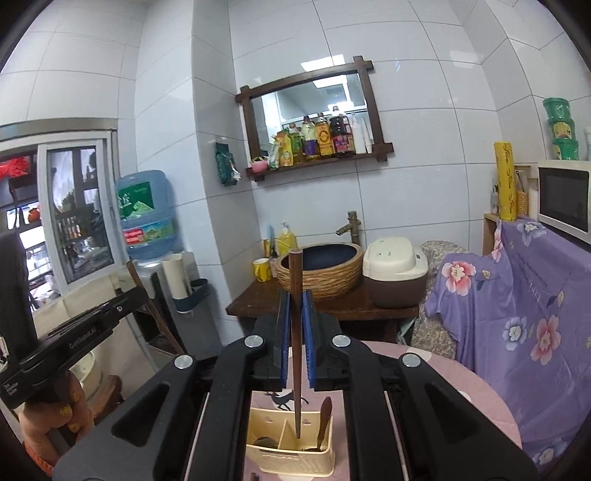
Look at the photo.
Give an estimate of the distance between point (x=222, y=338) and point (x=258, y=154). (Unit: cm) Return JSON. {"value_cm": 103.1}
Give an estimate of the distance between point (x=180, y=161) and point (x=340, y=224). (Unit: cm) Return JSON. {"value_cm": 84.8}
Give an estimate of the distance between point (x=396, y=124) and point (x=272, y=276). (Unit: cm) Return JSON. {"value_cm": 102.3}
